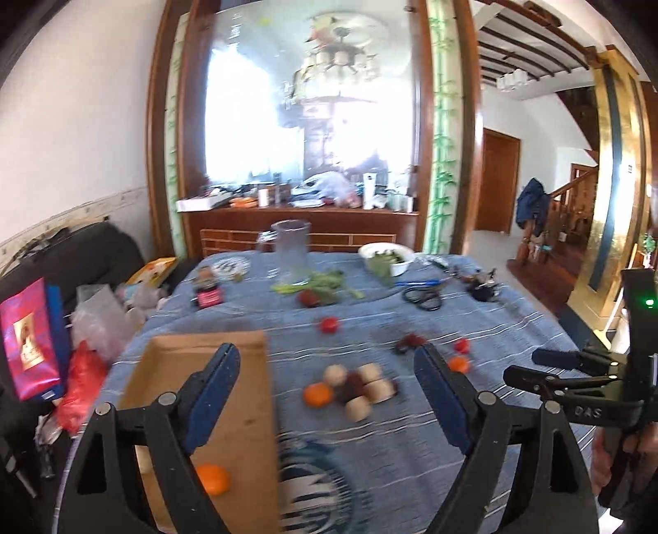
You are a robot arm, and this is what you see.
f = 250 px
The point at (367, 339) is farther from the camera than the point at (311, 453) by 19.5cm.
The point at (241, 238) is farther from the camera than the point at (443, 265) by 43.3cm.
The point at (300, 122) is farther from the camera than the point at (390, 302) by 55.8cm.
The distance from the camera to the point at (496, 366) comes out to 33.9cm.
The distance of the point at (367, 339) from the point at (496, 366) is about 23.9cm.
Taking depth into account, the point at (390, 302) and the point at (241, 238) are 85.9cm apart.
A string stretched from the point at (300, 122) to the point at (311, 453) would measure 128.1cm.
